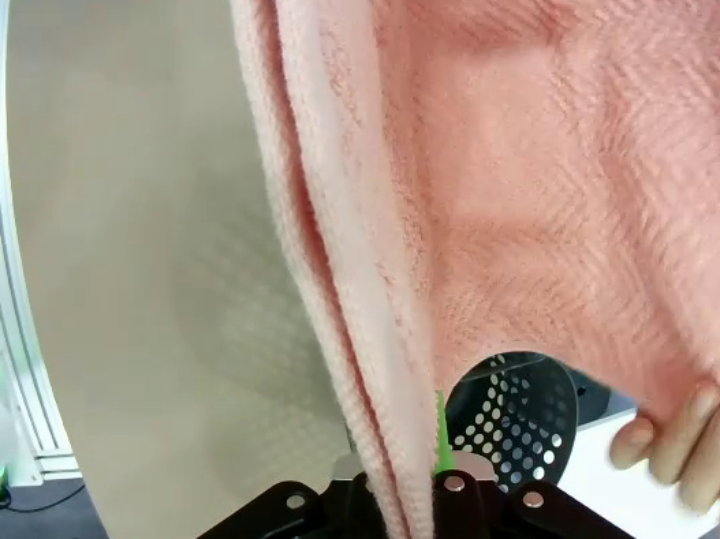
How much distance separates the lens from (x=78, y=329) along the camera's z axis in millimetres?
502

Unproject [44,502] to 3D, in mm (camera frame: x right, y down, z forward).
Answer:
(-1184, 833, 1415)

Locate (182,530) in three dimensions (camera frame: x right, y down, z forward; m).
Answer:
(-0.254, 0.358, 0.592)

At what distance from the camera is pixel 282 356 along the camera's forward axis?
57.4 cm

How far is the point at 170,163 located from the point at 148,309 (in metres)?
0.162

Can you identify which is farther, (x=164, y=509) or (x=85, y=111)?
(x=164, y=509)

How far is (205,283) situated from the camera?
0.531 m

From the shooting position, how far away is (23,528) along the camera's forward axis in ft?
4.619

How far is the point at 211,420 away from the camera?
0.568m

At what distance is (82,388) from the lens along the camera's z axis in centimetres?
51.6

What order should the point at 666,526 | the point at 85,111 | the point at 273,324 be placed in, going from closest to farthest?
the point at 85,111, the point at 273,324, the point at 666,526

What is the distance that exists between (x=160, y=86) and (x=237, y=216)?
16.6 centimetres

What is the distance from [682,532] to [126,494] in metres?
1.320

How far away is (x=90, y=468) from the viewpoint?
1.764 ft

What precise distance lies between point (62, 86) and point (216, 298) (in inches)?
11.69

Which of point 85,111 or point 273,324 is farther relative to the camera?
point 273,324

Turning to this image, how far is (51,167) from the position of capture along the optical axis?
0.456m

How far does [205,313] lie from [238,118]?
217 mm

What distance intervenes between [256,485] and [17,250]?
47.0 centimetres

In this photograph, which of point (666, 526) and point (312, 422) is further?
point (666, 526)

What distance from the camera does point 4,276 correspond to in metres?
0.584

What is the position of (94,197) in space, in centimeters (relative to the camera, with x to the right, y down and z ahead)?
(-28.5, -8.0, 47.7)

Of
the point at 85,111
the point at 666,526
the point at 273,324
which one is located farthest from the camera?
the point at 666,526
